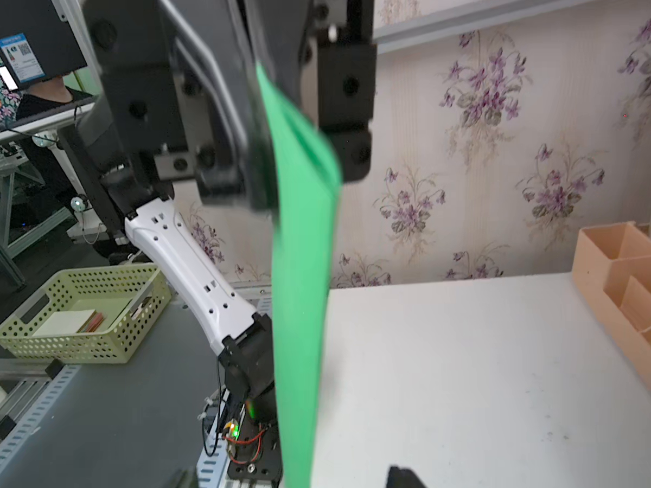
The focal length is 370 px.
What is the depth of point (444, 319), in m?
0.601
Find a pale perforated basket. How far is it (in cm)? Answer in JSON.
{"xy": [77, 285], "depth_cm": 87.4}
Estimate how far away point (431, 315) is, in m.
0.614
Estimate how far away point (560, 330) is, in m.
0.530
